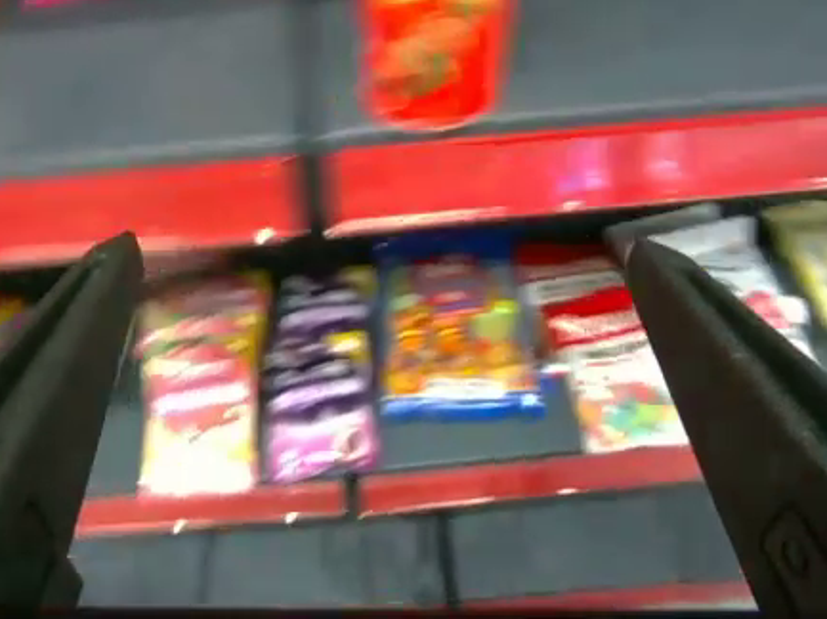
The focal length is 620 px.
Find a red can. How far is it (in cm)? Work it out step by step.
Location: (434, 18)
Endpoints: (367, 30), (508, 30)
Apparent size = 508 - 367 = 141 px
True size ≈ 6.1 cm
Depth = focal length × true size / apparent size = 620 × 6.1 / 141 = 26.8 cm
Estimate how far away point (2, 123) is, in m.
0.32
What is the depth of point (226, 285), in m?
0.75
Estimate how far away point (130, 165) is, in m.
0.29
